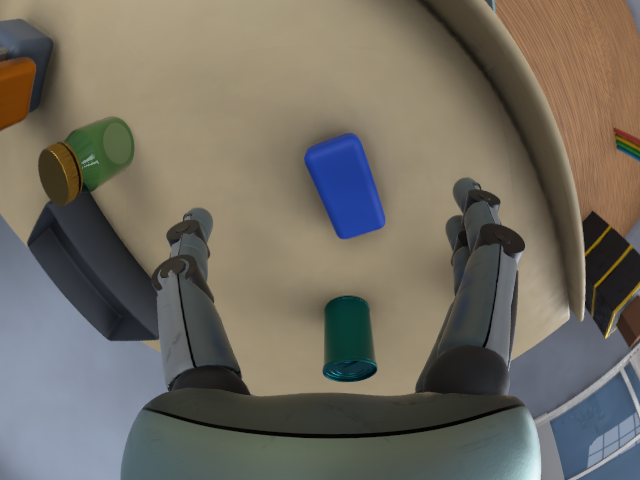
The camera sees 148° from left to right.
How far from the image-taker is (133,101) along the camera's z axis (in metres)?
0.125

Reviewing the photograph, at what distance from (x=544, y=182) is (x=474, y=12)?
153 millimetres

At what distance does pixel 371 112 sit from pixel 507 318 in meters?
0.133

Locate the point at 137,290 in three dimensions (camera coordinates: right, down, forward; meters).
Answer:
(-0.186, 0.051, 0.201)

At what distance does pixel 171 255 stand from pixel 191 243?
0.012 meters

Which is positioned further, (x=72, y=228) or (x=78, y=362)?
(x=78, y=362)

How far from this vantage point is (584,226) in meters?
1.039

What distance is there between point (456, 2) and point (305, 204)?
6.42 inches

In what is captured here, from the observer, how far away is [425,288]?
0.219 m

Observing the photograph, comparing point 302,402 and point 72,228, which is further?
point 72,228

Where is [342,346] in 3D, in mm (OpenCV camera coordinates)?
(18, 84, 182)

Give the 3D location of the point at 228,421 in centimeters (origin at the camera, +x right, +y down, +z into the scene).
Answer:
(-1.4, 2.8, 2.9)

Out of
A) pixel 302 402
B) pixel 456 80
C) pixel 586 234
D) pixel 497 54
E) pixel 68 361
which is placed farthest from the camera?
pixel 586 234

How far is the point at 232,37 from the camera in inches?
4.24

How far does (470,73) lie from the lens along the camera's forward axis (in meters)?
0.113

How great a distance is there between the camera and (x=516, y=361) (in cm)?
170.3

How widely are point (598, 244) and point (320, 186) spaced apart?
201.4 centimetres

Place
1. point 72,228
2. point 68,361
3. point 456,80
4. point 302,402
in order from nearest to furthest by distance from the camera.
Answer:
point 302,402
point 456,80
point 72,228
point 68,361

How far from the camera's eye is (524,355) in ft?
5.461

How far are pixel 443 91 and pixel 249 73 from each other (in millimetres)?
120

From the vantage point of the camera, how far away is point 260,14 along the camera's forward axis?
10.0cm

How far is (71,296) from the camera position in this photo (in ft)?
0.658

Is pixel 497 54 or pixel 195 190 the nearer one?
pixel 497 54
